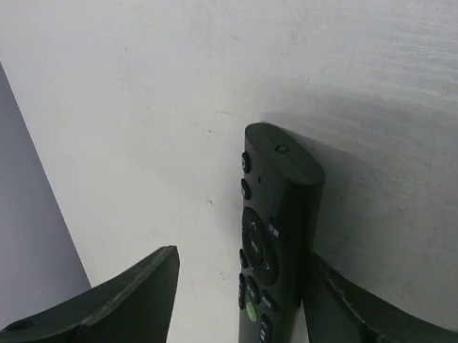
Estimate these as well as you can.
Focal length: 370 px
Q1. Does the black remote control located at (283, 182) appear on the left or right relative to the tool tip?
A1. Right, that's it.

